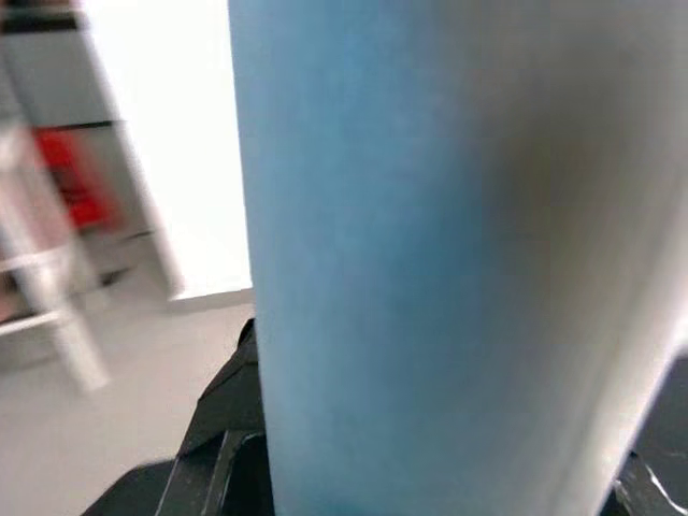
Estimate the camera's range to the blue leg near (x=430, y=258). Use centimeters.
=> 4.9 cm.
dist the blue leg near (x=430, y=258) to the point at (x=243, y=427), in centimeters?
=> 3.8 cm.
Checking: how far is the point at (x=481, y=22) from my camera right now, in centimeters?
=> 4.8 cm.
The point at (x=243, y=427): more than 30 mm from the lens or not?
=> Yes.
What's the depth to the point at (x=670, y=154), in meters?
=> 0.049 m.
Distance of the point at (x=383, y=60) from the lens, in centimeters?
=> 5.0 cm.
